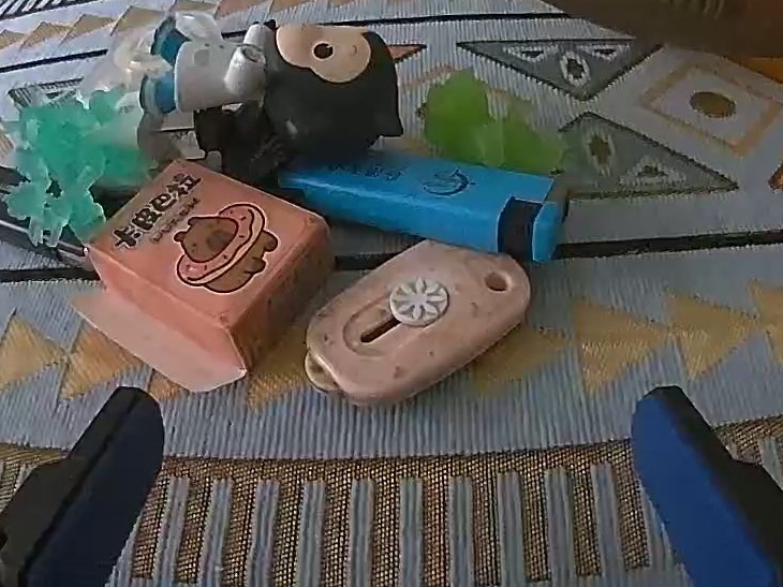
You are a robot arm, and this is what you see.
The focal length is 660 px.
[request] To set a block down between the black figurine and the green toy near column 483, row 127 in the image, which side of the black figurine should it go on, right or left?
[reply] Right.
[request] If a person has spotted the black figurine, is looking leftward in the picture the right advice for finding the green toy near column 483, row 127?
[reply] No.
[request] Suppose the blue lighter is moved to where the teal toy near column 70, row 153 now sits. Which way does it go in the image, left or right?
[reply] Left.
